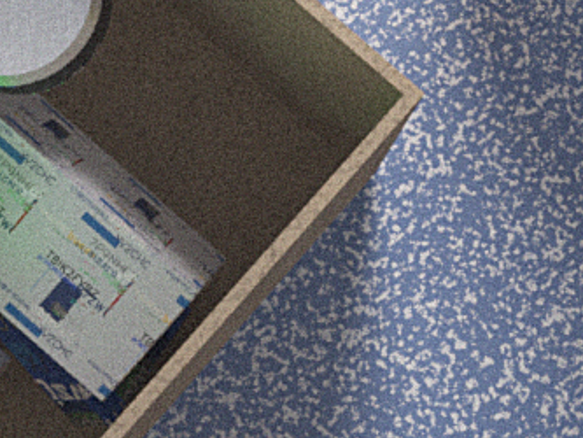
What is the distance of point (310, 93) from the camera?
87.1cm

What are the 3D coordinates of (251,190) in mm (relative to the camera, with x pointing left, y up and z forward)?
(22, 16, 943)

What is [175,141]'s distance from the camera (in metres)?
0.944

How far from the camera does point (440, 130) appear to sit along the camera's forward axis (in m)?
0.954

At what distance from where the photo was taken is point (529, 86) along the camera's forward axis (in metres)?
0.960

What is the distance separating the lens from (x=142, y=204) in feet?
2.761

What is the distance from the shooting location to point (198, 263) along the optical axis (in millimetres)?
829

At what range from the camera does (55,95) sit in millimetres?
944

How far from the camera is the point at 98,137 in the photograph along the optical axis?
3.093 feet

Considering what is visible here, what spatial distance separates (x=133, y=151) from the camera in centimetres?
94.3

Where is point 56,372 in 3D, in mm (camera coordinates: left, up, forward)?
(114, -74, 855)
